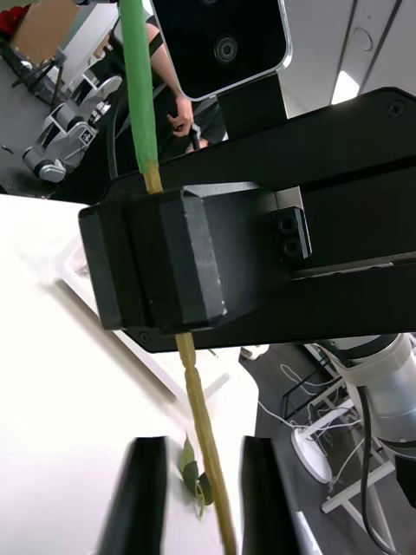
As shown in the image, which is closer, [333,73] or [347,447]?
[347,447]

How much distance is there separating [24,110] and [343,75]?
3844 mm

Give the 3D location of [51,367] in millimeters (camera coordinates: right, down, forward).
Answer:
(-209, 121, 457)

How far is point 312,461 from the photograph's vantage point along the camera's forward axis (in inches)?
104.20

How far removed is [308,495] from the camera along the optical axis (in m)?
2.399

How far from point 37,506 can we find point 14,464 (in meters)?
0.046

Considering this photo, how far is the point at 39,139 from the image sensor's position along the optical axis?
2.101 metres

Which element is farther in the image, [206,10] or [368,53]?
[368,53]

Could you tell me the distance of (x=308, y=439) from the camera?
9.315 feet

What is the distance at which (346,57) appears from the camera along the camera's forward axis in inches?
156.71

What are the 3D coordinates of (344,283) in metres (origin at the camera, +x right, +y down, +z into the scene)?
(0.048, 0.002, 0.117)

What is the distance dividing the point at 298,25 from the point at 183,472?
4976mm

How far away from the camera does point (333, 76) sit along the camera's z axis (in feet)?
14.519

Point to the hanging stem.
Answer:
[209,450]

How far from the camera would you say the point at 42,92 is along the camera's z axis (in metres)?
4.659

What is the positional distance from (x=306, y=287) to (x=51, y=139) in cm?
235.2

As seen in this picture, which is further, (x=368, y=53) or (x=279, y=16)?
(x=368, y=53)

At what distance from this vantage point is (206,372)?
0.681 meters
